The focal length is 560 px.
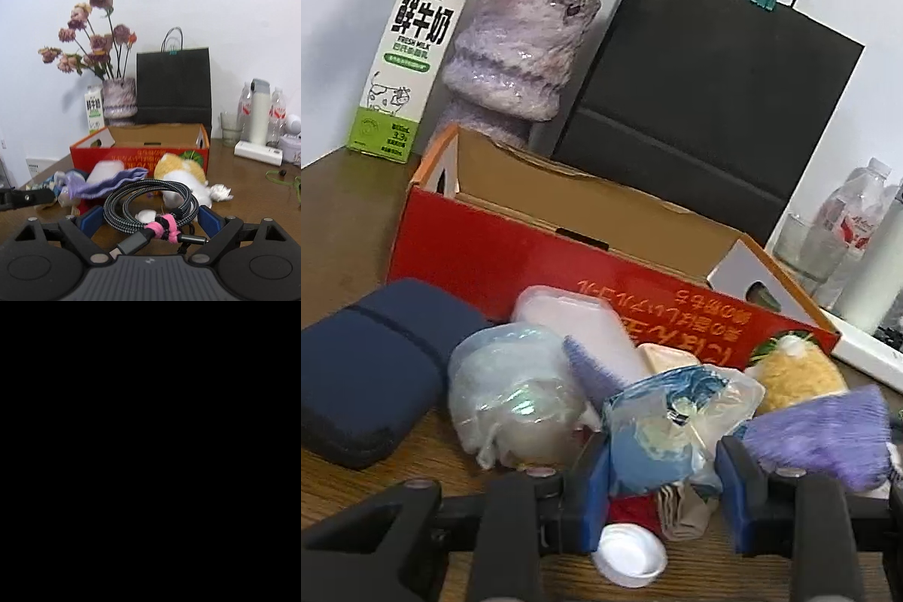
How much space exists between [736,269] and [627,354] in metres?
0.304

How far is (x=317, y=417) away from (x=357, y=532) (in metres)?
0.130

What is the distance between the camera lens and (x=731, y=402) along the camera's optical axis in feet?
0.493

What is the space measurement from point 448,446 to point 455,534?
0.514 feet

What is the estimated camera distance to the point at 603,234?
0.581 m

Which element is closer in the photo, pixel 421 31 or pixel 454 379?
pixel 454 379

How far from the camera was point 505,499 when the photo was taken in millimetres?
91

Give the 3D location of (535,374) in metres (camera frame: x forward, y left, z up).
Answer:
(0.228, 0.027, -0.030)

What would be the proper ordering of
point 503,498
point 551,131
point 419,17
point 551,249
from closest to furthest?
point 503,498, point 551,249, point 419,17, point 551,131

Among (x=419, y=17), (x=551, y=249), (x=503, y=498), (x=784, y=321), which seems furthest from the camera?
(x=419, y=17)

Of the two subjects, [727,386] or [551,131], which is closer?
[727,386]

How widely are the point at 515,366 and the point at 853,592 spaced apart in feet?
0.594

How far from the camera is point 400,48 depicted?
514 millimetres

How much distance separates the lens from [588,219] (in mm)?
572

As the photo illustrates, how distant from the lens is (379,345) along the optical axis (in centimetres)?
23.9

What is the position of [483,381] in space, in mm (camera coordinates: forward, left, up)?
(223, 48, -32)

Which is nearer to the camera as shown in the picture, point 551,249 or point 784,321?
point 551,249

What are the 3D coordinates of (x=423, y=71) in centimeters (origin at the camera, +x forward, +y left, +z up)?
(53.4, 19.1, 23.7)

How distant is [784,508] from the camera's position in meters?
0.099

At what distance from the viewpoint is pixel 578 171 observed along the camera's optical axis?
1.797ft

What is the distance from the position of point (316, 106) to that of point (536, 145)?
302mm

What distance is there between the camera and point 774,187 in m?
0.584

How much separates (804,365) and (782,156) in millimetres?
330
